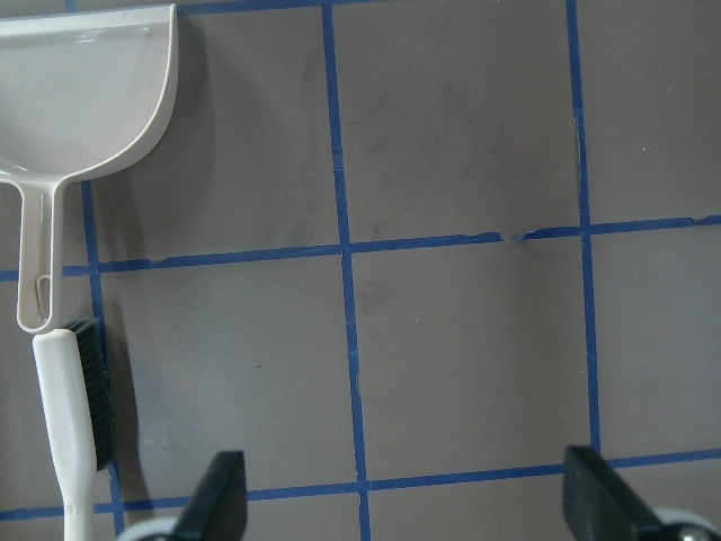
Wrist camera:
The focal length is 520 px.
Does pointing the jaws straight at the handle @ [41, 225] require an upward or a downward shift in the gripper camera image?

I'd say up.

Would the gripper still be short of the handle @ [41, 225] after advancing 70 centimetres in the direction it points? (Y/N)

N

what's the side-to-side gap from the fingers to the handle @ [41, 225]

Maybe 29.1 centimetres left.

